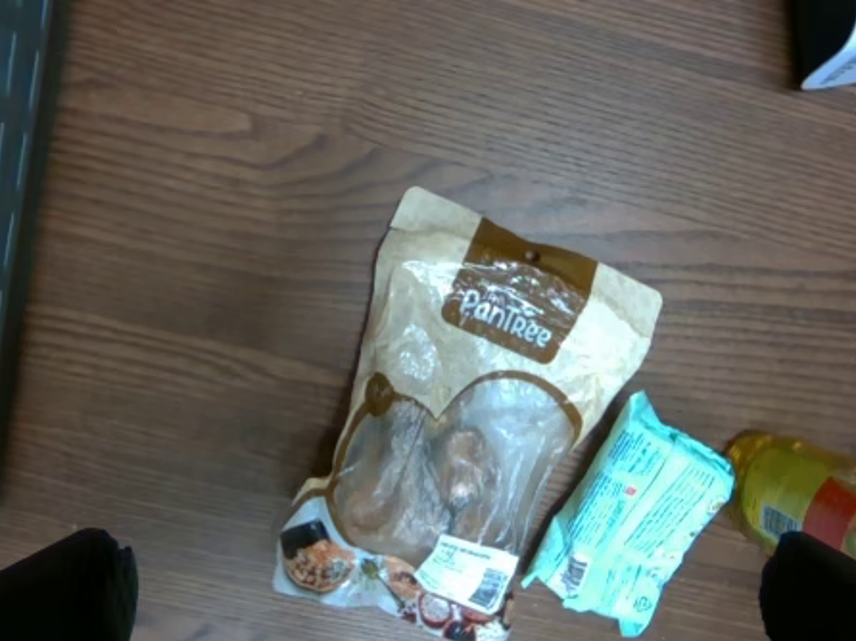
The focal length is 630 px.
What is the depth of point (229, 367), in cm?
34.4
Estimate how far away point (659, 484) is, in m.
0.336
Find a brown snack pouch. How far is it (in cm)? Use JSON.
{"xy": [511, 327], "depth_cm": 33.6}
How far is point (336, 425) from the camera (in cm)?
35.1
